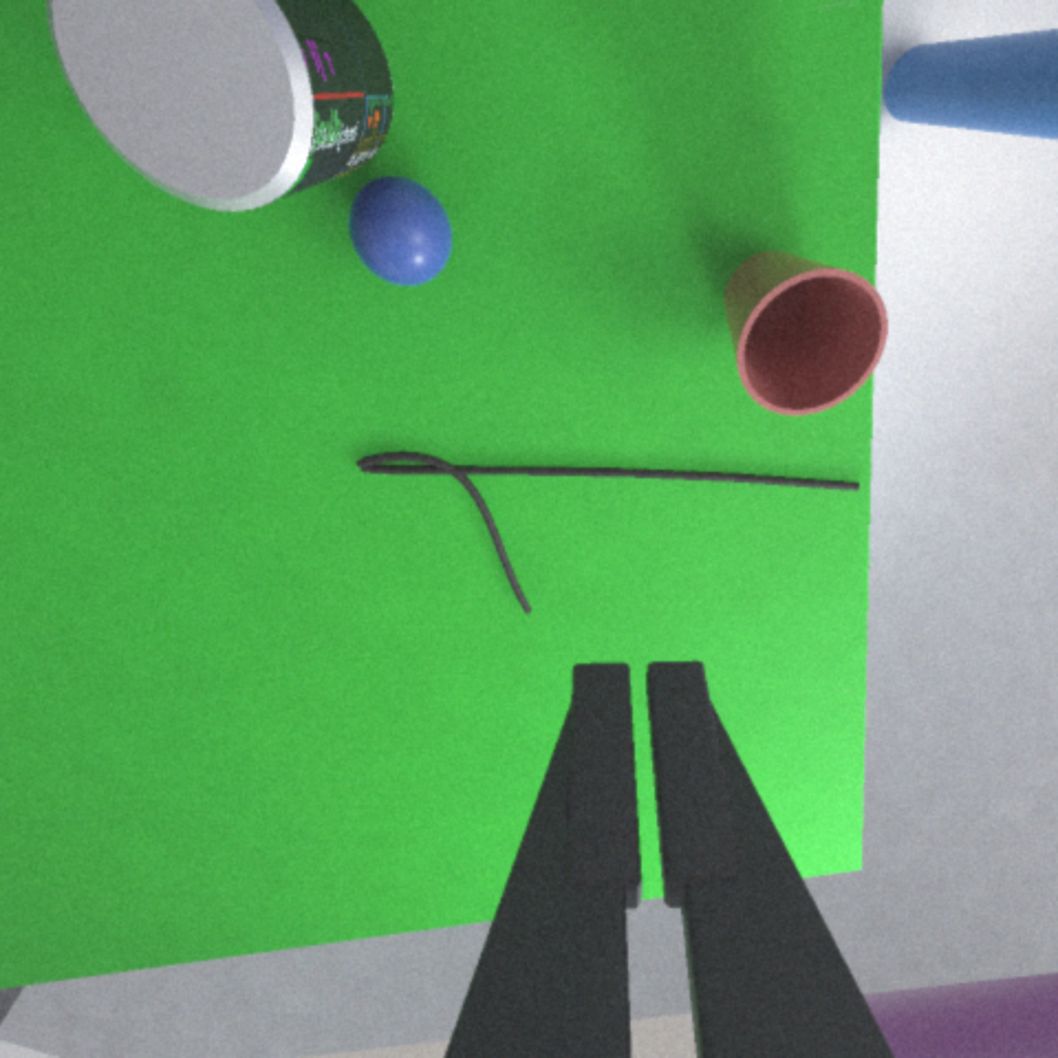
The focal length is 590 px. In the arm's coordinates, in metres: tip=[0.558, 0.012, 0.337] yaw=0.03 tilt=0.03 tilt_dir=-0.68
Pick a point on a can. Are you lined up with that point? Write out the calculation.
Can: pixel (228, 91)
Spot straight below the gripper: (597, 263)
Gap right in the picture ≈ -0.114 m
Gap up in the picture ≈ 0.078 m
Picture right, in the arm's axes = (cos(yaw), sin(yaw)) = (cos(0.03), sin(0.03)) = (1.000, 0.030)
Picture up, in the arm's axes = (-sin(yaw), cos(yaw)) = (-0.030, 1.000)
Move = gap right * picture right + gap up * picture up = -0.114 * (1.000, 0.030) + 0.078 * (-0.030, 1.000) = (-0.116, 0.075) m
New position = tip + move = (0.558, 0.012) + (-0.116, 0.075) = (0.442, 0.087) m
Length of the move = sqrt((-0.116)^2 + 0.075^2) = 0.138 m
Lined up (within 0.02 m)? 0.138 >= 0.02, so no
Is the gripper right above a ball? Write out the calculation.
Ball: pixel (400, 230)
Spot straight below the gripper: (597, 263)
Gap right in the picture ≈ -0.089 m
Gap up in the picture ≈ 0.028 m
Picture right, in the arm's axes = (cos(yaw), sin(yaw)) = (cos(0.03), sin(0.03)) = (1.000, 0.030)
Picture up, in the arm's axes = (-sin(yaw), cos(yaw)) = (-0.030, 1.000)
Move = gap right * picture right + gap up * picture up = -0.089 * (1.000, 0.030) + 0.028 * (-0.030, 1.000) = (-0.090, 0.025) m
New position = tip + move = (0.558, 0.012) + (-0.090, 0.025) = (0.468, 0.037) m
Length of the move = sqrt((-0.090)^2 + 0.025^2) = 0.093 m
Lined up (within 0.02 m)? 0.093 >= 0.02, so no
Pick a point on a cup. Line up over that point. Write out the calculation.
Cup: pixel (803, 331)
Spot straight below the gripper: (597, 263)
Gap right in the picture ≈ 0.111 m
Gap up in the picture ≈ -0.034 m
Picture right, in the arm's axes = (cos(yaw), sin(yaw)) = (cos(0.03), sin(0.03)) = (1.000, 0.030)
Picture up, in the arm's axes = (-sin(yaw), cos(yaw)) = (-0.030, 1.000)
Move = gap right * picture right + gap up * picture up = 0.111 * (1.000, 0.030) + (-0.034) * (-0.030, 1.000) = (0.112, -0.031) m
New position = tip + move = (0.558, 0.012) + (0.112, -0.031) = (0.670, -0.019) m
Length of the move = sqrt(0.112^2 + (-0.031)^2) = 0.116 m
Lined up before moving (within 0.02 m)? 0.116 >= 0.02, so no
